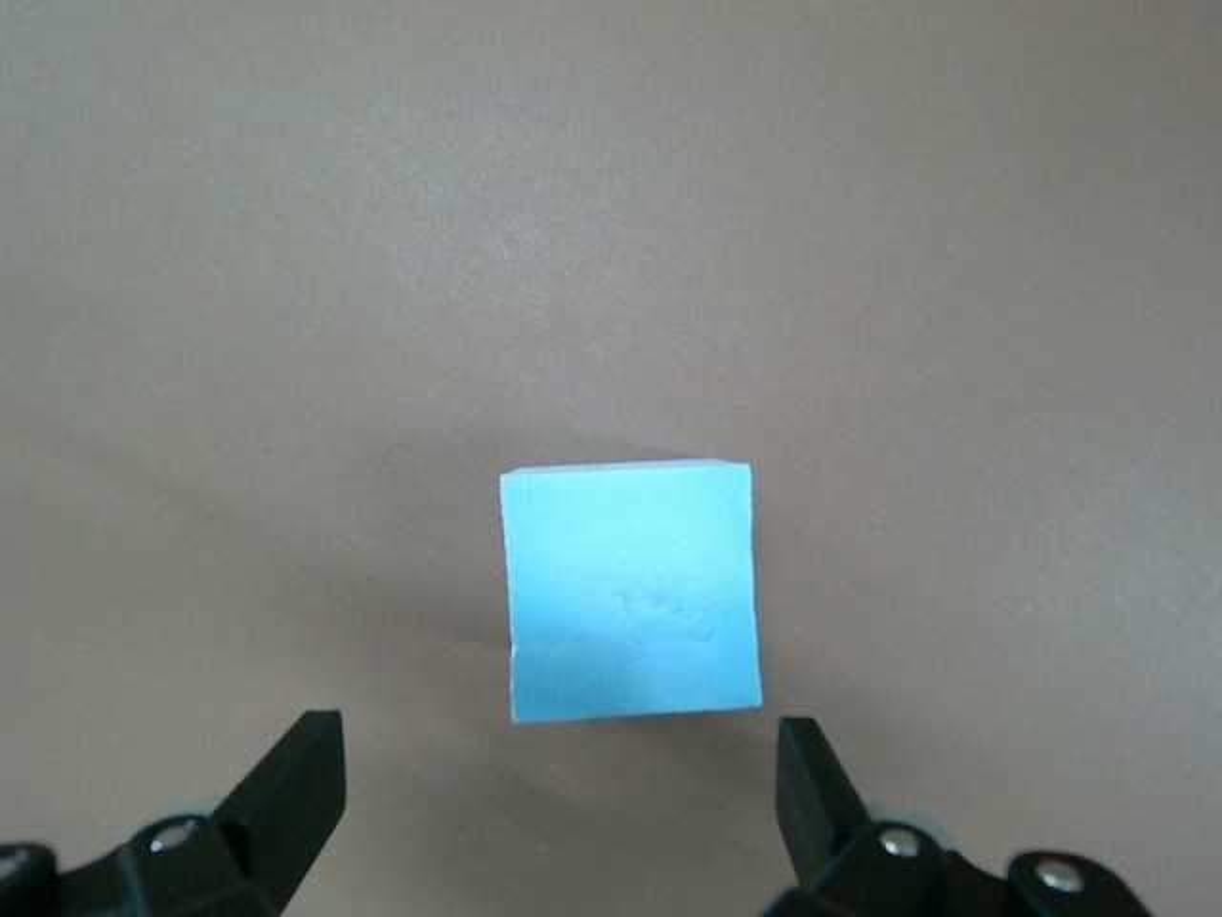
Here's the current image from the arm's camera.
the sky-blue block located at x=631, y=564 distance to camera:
183 mm
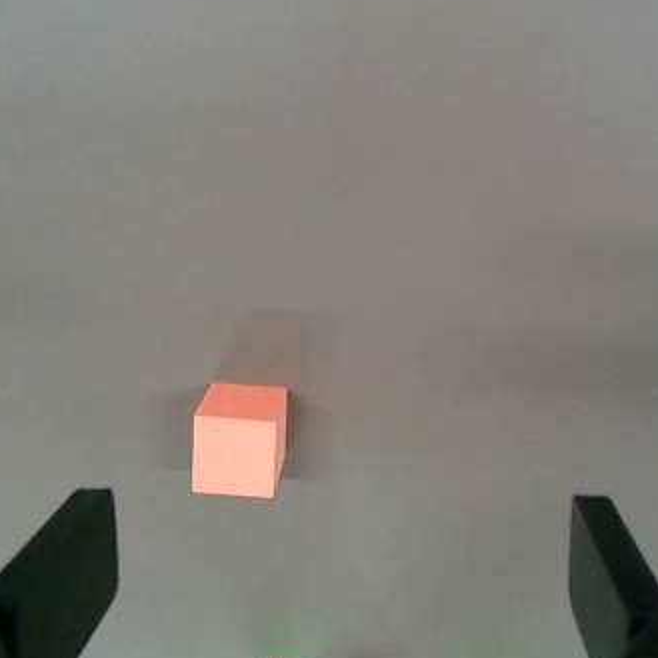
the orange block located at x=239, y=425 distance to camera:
563 mm
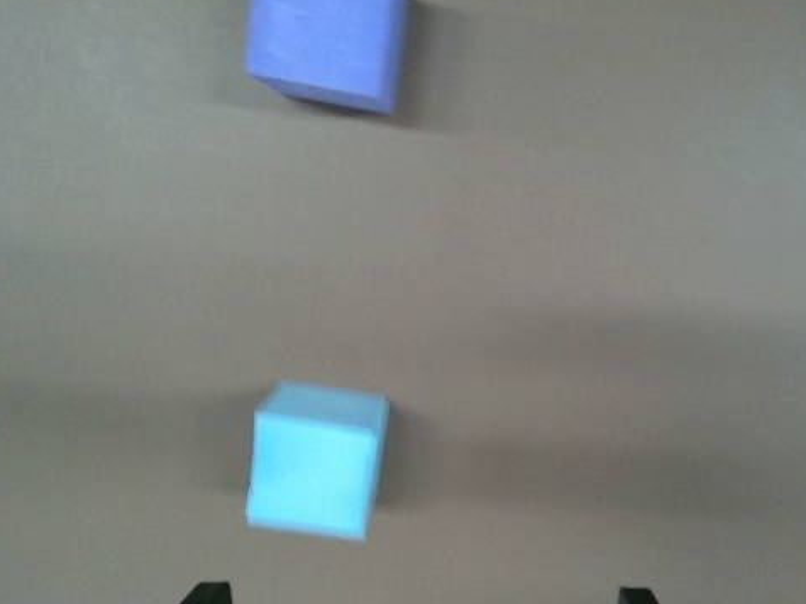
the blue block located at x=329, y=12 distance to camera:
279 mm
